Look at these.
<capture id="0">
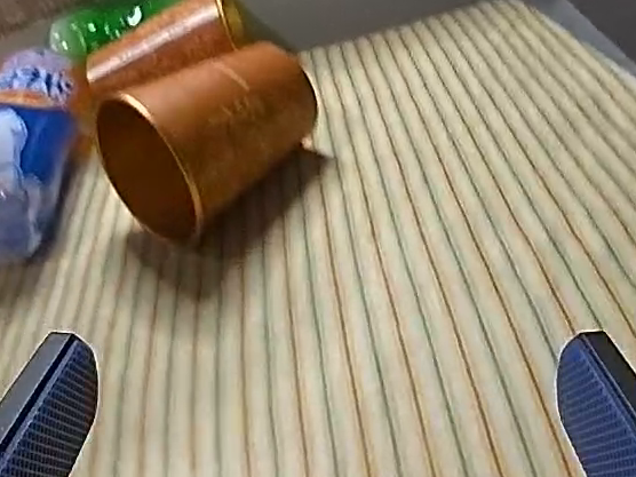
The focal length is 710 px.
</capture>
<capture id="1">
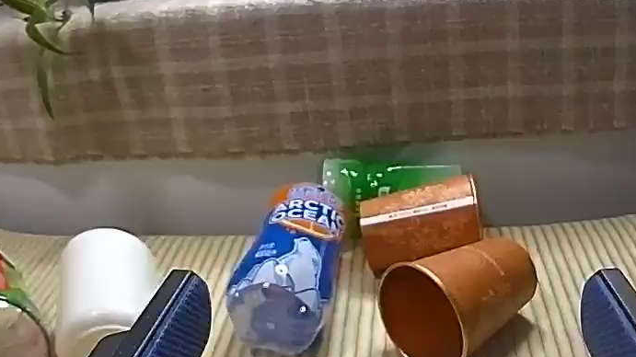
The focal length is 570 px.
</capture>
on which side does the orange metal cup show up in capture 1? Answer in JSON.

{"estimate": "right"}

